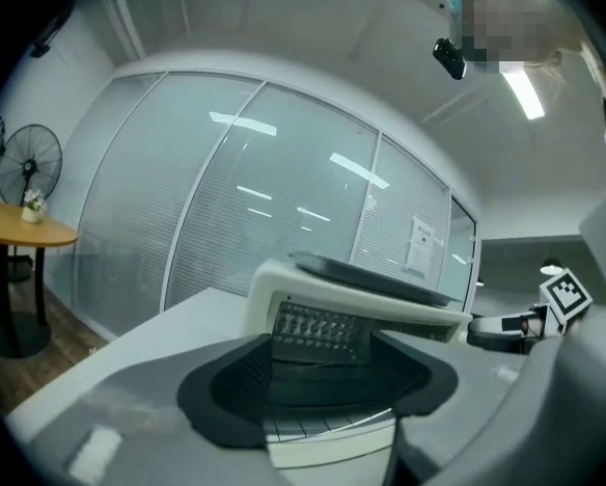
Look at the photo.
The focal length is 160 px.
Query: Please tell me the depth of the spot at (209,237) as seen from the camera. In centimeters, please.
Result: I'd estimate 84.1 cm.
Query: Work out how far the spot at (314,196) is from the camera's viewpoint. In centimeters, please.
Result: Looks like 97.7 cm.
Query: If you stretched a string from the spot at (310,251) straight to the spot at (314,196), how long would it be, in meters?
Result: approx 0.352 m
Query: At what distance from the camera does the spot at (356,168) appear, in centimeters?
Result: About 106.3 cm.
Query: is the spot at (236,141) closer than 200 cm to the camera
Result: yep
